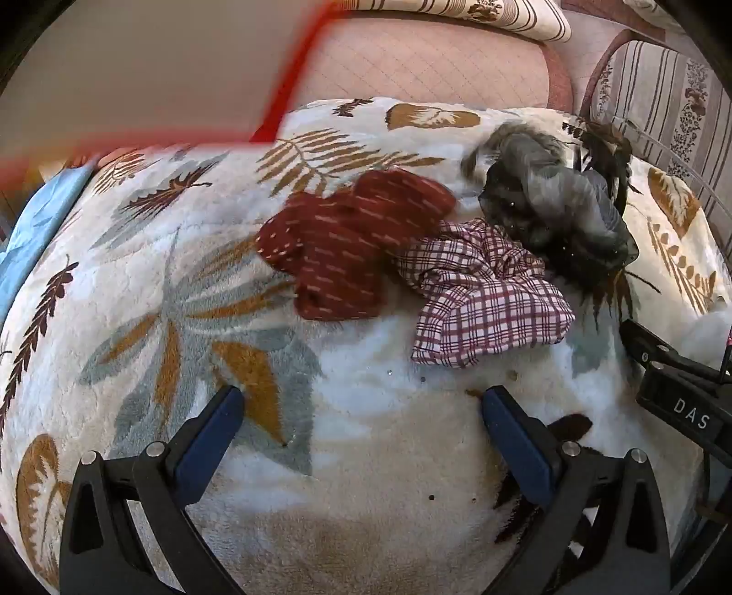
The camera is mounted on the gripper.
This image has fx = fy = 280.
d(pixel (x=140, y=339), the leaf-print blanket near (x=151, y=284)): 4 centimetres
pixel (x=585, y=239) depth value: 10 centimetres
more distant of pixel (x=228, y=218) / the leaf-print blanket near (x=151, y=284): pixel (x=228, y=218)
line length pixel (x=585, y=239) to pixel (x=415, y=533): 14 centimetres
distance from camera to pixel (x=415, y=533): 7 centimetres
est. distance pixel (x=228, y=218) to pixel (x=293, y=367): 12 centimetres
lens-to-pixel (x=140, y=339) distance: 11 centimetres
